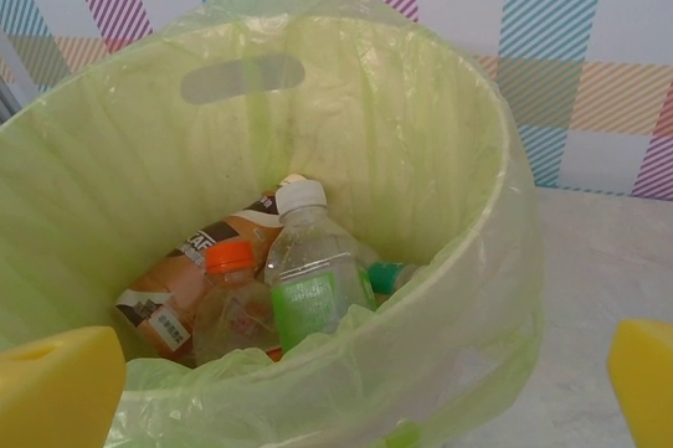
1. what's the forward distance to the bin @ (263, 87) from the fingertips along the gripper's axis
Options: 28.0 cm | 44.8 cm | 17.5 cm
28.0 cm
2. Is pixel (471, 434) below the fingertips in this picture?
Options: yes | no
yes
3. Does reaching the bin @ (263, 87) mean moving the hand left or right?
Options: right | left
left
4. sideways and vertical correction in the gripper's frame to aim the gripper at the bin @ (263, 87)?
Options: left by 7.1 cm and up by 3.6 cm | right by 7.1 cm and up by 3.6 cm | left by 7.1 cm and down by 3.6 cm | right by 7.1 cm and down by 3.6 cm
left by 7.1 cm and down by 3.6 cm
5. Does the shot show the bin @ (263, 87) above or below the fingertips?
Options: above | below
above
